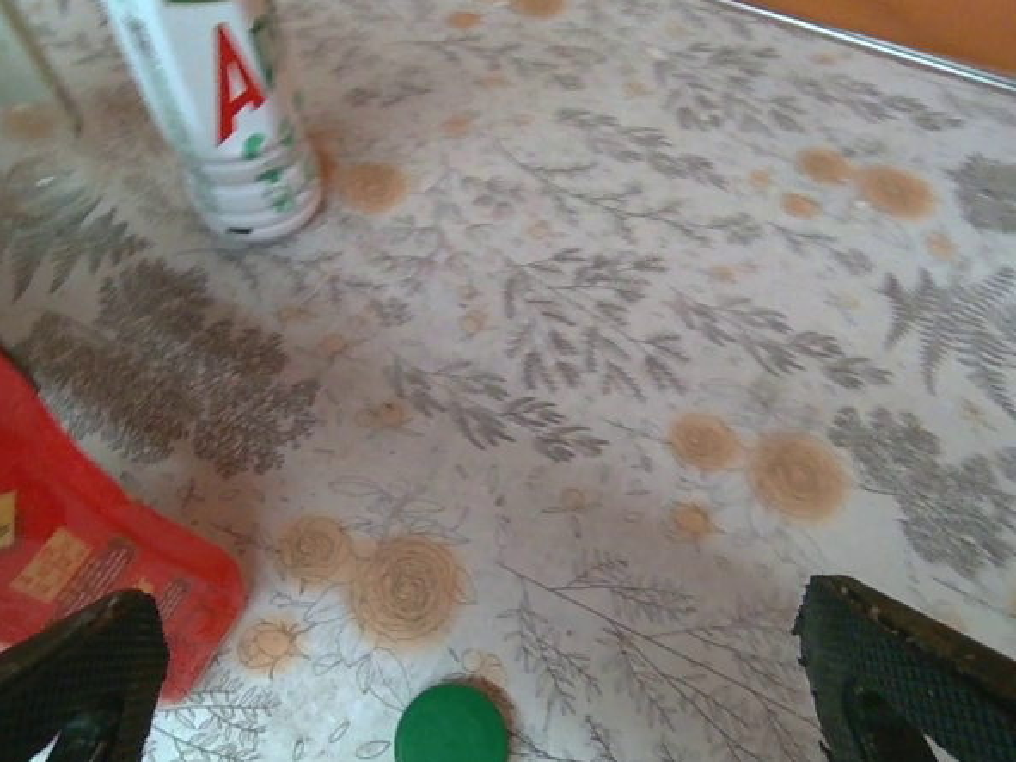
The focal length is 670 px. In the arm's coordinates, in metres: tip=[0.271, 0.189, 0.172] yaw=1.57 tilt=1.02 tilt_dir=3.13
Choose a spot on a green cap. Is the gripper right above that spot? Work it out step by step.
Green cap: at (452, 733)
Spot straight below the gripper: (471, 725)
Error right in the picture ≈ -0.007 m
Error up in the picture ≈ -0.002 m
Picture right, in the arm's axes = (cos(yaw), sin(yaw)) = (cos(1.57), sin(1.57)) = (0.001, 1.000)
Picture up, in the arm's axes = (-sin(yaw), cos(yaw)) = (-1.000, 0.001)
Move = error right * picture right + error up * picture up = -0.007 * (0.001, 1.000) + (-0.002) * (-1.000, 0.001) = (0.002, -0.007) m
New position = tip + move = (0.271, 0.189) + (0.002, -0.007) = (0.273, 0.182) m
Length of the move = sqrt(0.002^2 + (-0.007)^2) = 0.007 m
Lined up (within 0.02 m)? 0.007 < 0.02, so yes
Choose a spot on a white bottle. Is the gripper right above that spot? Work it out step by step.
White bottle: at (203, 45)
Spot straight below the gripper: (471, 725)
Error right in the picture ≈ -0.101 m
Error up in the picture ≈ 0.223 m
Picture right, in the arm's axes = (cos(yaw), sin(yaw)) = (cos(1.57), sin(1.57)) = (0.001, 1.000)
Picture up, in the arm's axes = (-sin(yaw), cos(yaw)) = (-1.000, 0.001)
Move = error right * picture right + error up * picture up = -0.101 * (0.001, 1.000) + 0.223 * (-1.000, 0.001) = (-0.223, -0.101) m
New position = tip + move = (0.271, 0.189) + (-0.223, -0.101) = (0.048, 0.088) m
Length of the move = sqrt((-0.223)^2 + (-0.101)^2) = 0.245 m
Lined up (within 0.02 m)? 0.245 >= 0.02, so no
